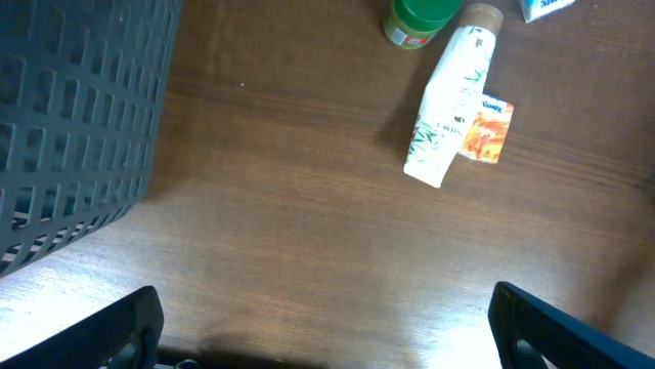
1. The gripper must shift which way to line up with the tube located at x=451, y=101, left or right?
Right.
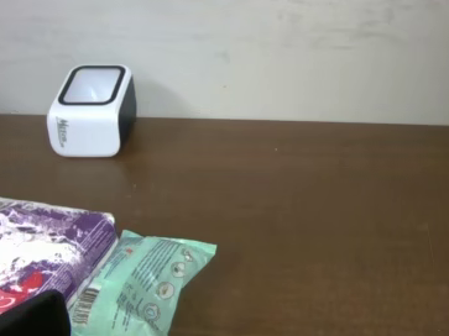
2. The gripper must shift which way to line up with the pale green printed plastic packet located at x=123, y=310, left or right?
Left.
